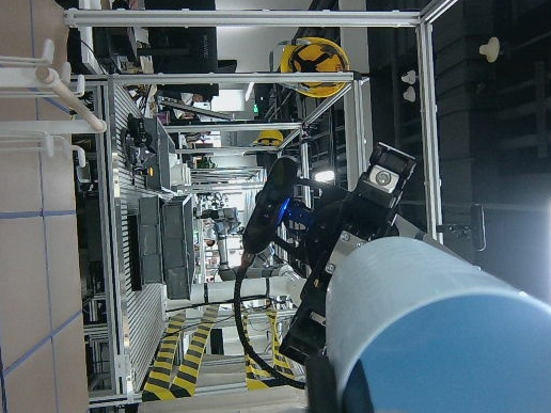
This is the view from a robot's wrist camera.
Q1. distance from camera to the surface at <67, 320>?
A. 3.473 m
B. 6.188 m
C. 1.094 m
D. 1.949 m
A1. C

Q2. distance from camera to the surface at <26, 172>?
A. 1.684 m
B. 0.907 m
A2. B

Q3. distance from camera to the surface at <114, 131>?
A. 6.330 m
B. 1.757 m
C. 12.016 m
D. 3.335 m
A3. B

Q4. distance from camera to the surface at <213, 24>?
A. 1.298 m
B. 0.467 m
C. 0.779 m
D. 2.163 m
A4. A

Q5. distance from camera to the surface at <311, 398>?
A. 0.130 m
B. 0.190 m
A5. A

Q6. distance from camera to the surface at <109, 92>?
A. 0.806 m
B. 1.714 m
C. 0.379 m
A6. B

